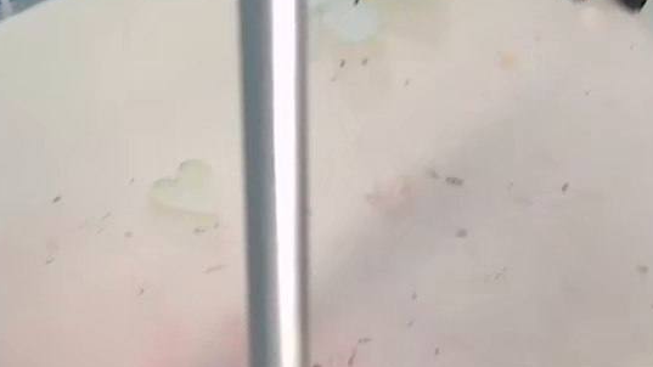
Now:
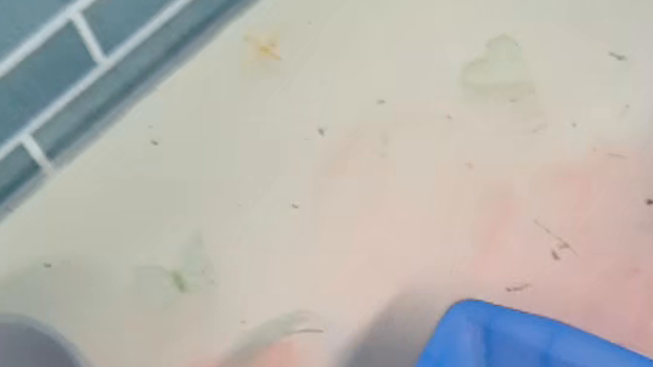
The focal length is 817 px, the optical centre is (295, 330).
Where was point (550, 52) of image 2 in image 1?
[244, 189]
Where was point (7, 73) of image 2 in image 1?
out of view
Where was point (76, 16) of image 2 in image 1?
out of view
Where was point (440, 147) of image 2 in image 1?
[114, 266]
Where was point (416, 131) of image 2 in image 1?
[91, 242]
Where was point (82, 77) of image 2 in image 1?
out of view
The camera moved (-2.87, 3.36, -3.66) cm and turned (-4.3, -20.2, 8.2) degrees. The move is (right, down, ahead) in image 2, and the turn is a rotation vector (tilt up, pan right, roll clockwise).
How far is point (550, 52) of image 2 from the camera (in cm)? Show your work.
Same point in image 1: (244, 189)
Lens distortion: small, but non-square pixels can throw off triangulation
Depth by eye ≈ 42.5 cm
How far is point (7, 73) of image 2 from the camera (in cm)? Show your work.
Same point in image 1: out of view, so can't triangulate
Depth by eye ≈ 45.8 cm
